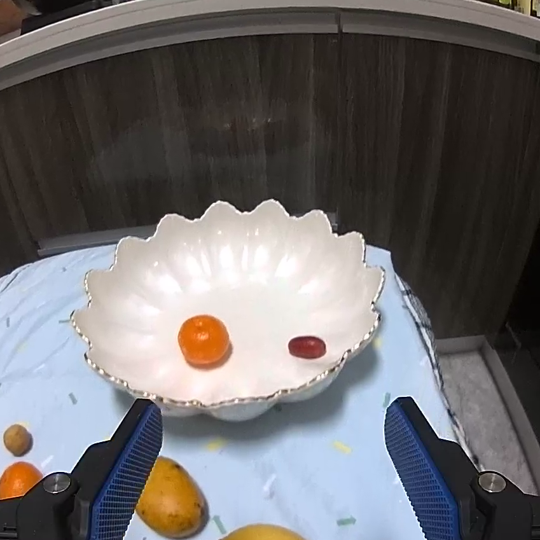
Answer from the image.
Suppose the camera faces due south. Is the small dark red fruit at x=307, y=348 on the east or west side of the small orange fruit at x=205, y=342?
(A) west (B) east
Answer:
(A)
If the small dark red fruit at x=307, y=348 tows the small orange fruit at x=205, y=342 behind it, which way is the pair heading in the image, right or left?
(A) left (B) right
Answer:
(B)
